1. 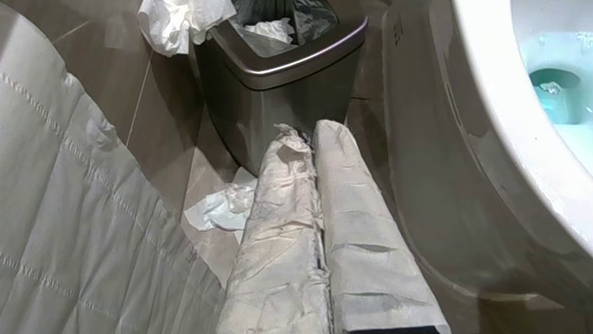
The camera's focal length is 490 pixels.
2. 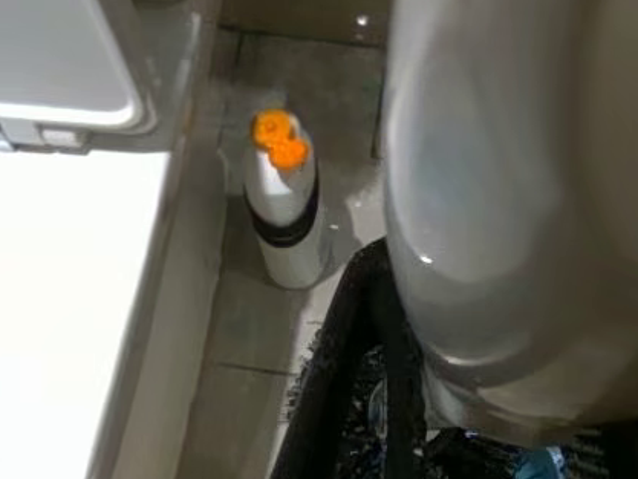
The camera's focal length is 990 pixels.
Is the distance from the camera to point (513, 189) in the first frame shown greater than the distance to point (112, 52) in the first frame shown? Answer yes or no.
No.
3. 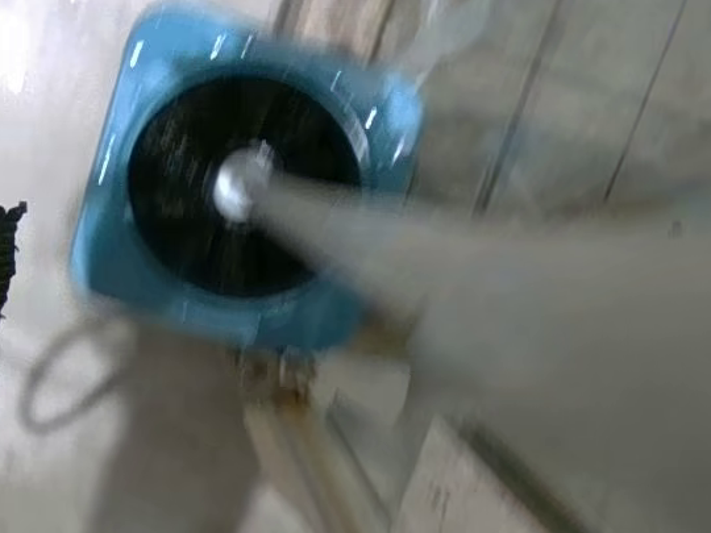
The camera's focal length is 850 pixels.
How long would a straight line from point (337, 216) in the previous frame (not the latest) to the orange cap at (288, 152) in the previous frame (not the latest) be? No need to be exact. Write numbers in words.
Twenty-eight centimetres.
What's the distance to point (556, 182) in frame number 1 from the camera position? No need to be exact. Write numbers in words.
Thirty-six centimetres.
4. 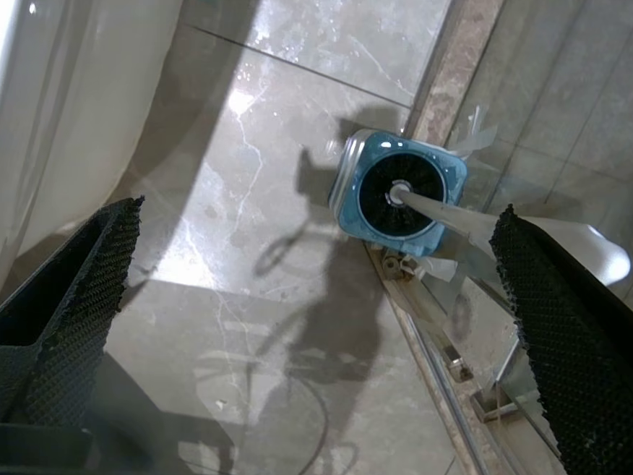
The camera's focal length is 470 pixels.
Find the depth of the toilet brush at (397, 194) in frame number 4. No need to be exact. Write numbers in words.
Forty-five centimetres.
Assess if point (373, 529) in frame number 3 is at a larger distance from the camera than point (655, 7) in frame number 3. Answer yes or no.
No.
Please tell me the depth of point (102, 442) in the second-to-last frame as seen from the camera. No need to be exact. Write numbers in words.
Forty-six centimetres.
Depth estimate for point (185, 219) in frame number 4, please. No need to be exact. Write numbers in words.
Sixty-two centimetres.
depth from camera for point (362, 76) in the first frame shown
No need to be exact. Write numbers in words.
Ninety-five centimetres.
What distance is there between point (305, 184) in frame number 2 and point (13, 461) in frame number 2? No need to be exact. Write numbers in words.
Thirty-three centimetres.
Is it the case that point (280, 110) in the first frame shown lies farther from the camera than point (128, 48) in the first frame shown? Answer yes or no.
Yes.
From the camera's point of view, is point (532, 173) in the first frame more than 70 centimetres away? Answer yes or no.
No.
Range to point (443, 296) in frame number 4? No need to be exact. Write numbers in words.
Forty-five centimetres.
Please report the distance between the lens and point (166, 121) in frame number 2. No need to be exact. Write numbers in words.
Fifty-nine centimetres.
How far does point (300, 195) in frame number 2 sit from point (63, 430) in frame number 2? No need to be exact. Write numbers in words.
Thirty-one centimetres.
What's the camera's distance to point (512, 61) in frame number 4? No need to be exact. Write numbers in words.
Fifty-five centimetres.
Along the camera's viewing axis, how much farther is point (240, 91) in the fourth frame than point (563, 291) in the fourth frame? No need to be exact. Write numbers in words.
Forty-nine centimetres.
